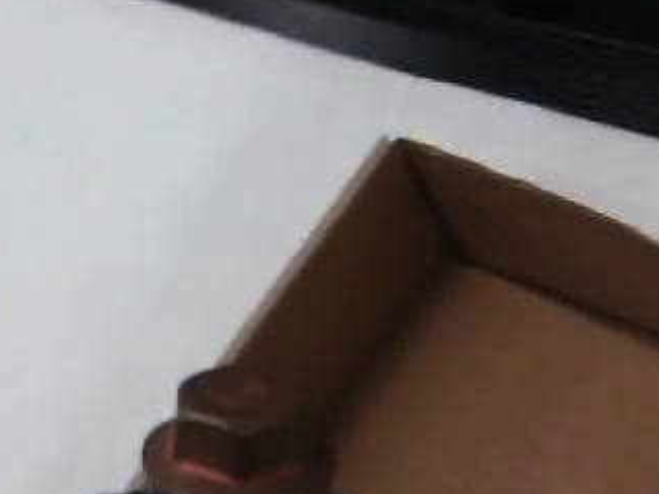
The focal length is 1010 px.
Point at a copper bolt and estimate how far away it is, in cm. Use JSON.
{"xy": [240, 449], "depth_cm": 10.5}
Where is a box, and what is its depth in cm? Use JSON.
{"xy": [604, 433], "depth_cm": 22.6}
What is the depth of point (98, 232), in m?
0.325
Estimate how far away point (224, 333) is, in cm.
28.5
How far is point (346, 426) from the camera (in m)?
0.252
